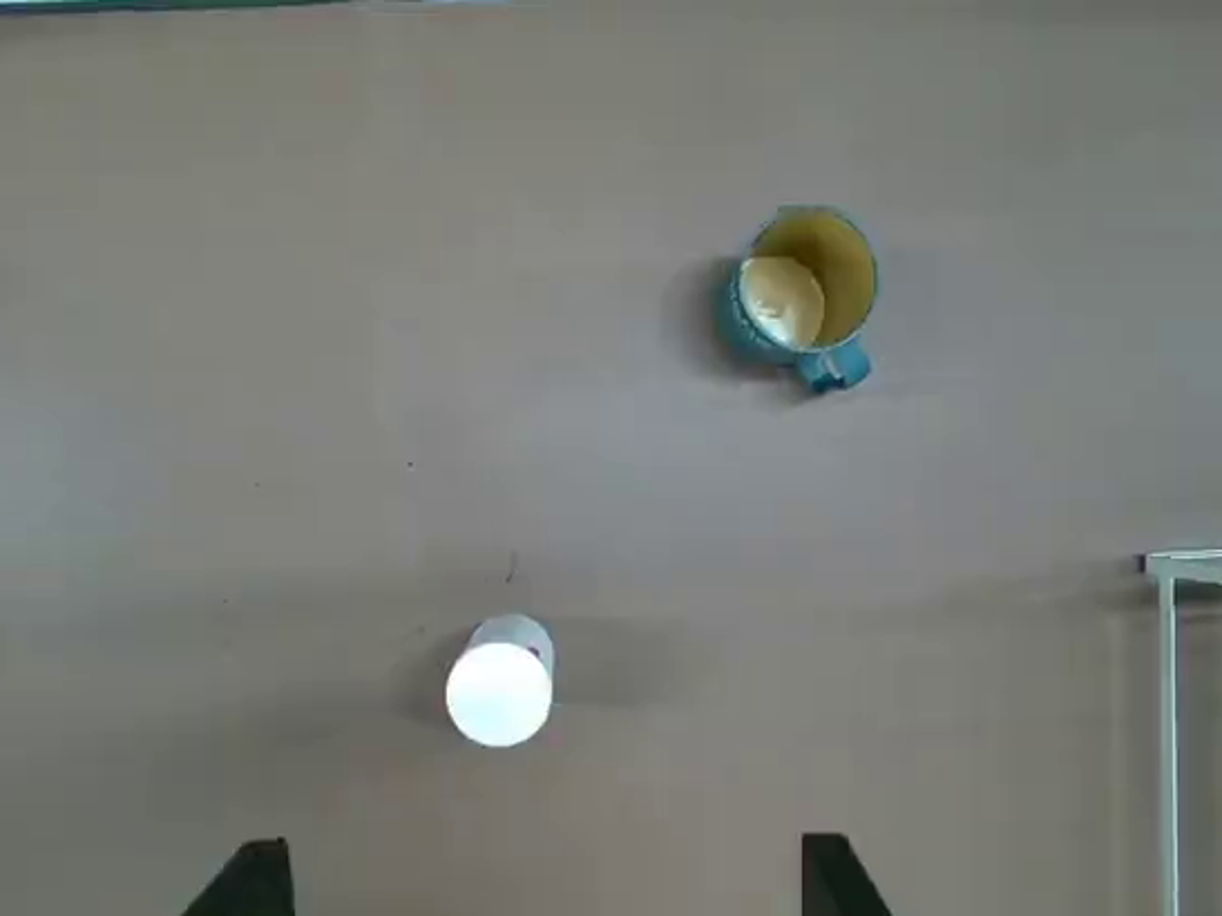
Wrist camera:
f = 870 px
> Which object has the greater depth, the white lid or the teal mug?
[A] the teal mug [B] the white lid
A
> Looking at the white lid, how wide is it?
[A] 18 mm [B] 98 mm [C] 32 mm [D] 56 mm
D
